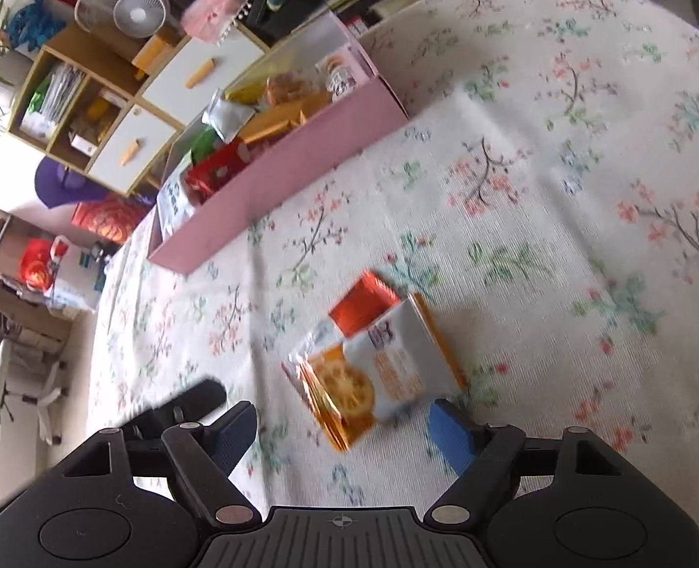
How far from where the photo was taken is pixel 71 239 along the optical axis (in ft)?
4.770

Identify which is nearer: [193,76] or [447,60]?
[447,60]

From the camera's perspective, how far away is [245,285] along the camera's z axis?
255 mm

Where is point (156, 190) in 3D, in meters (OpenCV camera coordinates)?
(-0.713, -0.360, 1.210)

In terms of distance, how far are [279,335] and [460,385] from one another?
11.5 centimetres

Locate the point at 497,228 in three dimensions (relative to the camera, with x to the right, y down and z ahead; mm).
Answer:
(70, -27, 163)

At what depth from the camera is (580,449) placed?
0.234 feet

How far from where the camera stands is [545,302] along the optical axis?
13.7 centimetres

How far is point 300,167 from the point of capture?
24.8cm

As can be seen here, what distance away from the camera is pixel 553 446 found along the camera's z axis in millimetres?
75

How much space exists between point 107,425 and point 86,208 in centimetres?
122.7

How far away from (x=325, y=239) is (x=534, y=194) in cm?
12.6

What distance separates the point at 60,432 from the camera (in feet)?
4.805

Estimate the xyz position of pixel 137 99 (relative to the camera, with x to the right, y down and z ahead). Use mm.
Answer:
(-616, -564, 861)

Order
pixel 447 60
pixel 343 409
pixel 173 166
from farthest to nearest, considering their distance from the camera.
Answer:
pixel 173 166 > pixel 447 60 > pixel 343 409

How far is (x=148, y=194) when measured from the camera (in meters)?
1.205

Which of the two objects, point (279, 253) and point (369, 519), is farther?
point (279, 253)

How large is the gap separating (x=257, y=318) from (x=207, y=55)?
93.4 centimetres

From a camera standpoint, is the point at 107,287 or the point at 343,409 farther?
the point at 107,287

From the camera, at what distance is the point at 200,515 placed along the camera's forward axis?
0.174ft

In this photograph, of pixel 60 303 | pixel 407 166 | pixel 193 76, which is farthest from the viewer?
pixel 60 303

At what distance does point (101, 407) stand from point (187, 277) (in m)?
0.225

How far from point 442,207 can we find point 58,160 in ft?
4.354
